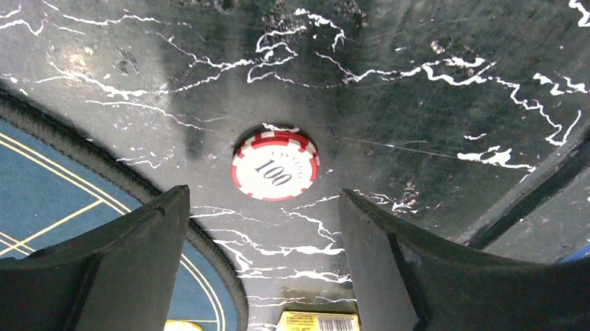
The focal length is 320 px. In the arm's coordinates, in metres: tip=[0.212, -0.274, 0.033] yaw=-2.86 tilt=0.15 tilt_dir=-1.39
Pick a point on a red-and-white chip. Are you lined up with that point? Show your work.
Red-and-white chip: at (276, 159)
Where the gripper would land: (262, 183)
Gap right in the image ≈ 0.007 m
Gap up in the image ≈ 0.016 m
Image right, in the arm's axes = (cos(yaw), sin(yaw)) = (cos(-2.86), sin(-2.86)) = (-0.961, -0.278)
Image up, in the arm's axes = (-sin(yaw), cos(yaw)) = (0.278, -0.961)
Move = gap right × image right + gap up × image up = 0.007 × (-0.961, -0.278) + 0.016 × (0.278, -0.961) = (-0.002, -0.017) m
New position = tip + move = (0.212, -0.274) + (-0.002, -0.017) = (0.210, -0.291) m
Distance to move = √((-0.002)² + (-0.017)²) = 0.017 m
Lined up (within 0.02 m)? 0.017 < 0.02, so yes
